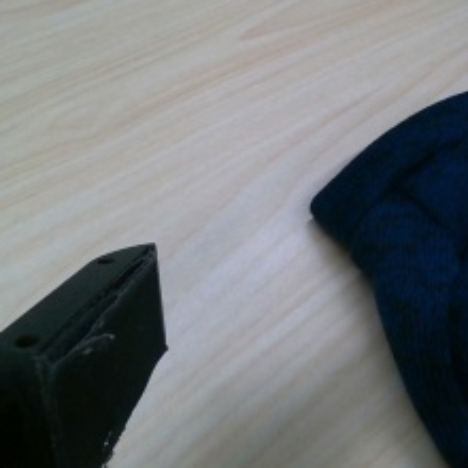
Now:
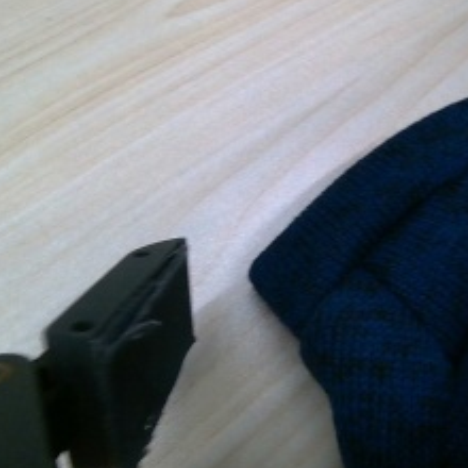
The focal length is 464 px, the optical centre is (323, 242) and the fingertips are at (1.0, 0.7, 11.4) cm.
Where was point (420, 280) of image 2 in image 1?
[435, 196]
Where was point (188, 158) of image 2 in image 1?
[260, 134]
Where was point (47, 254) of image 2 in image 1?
[161, 192]
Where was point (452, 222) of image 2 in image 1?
[455, 164]
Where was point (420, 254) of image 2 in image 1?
[434, 181]
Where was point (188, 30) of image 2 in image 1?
[257, 48]
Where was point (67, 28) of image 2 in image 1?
[168, 43]
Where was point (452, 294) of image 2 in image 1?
[456, 206]
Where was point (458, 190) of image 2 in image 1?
[459, 146]
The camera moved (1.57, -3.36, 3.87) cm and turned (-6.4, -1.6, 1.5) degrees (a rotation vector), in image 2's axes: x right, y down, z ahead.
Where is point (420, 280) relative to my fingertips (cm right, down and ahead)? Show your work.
Same point in image 1: (435, 196)
Lens distortion: small
Without the rotation = (435, 196) rotated by (6.4, 1.6, -1.5) degrees = (449, 139)
Disparity in y = 139 - 280 = -141 px
Pixels from centre = 139 - 242 = -103 px
Depth = (focal length * move down - pixels from centre * move ahead) / disparity = (464 * (-3.36) - (-103) * 3.87) / (-141) = (-1559.04 - (-398.61)) / (-141) = -1160.43 / (-141) = 8.2 cm
Right of the camera = (x - centre x) * depth / focal length = (420 - 323) * 8.2 / 464 = 1.7 cm
Down from the camera = (y - centre y) * depth / focal length = (280 - 242) * 8.2 / 464 = 0.7 cm
Offset = (right, down, depth) - fingertips = (1.7, 0.7, 8.2) - (1.0, 0.7, 11.4) = (0.7, 0.0, -3.2) cm
Between the fingers? maybe
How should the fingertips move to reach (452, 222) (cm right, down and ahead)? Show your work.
Same point in image 1: (455, 164)
Lens distortion: small
Without the rotation = (455, 164) rotated by (6.4, 1.6, -1.5) degrees = (470, 105)
Disparity in y = 105 - 222 = -117 px
Pixels from centre = 105 - 242 = -137 px
Depth = (focal length * move down - pixels from centre * move ahead) / disparity = (464 * (-3.36) - (-137) * 3.87) / (-117) = (-1559.04 - (-530.19)) / (-117) = -1028.85 / (-117) = 8.8 cm
Right of the camera = (x - centre x) * depth / focal length = (452 - 323) * 8.8 / 464 = 2.4 cm
Down from the camera = (y - centre y) * depth / focal length = (222 - 242) * 8.8 / 464 = -0.4 cm
Offset = (right, down, depth) - fingertips = (2.4, -0.4, 8.8) - (1.0, 0.7, 11.4) = (1.4, -1.1, -2.6) cm
Between the fingers? no
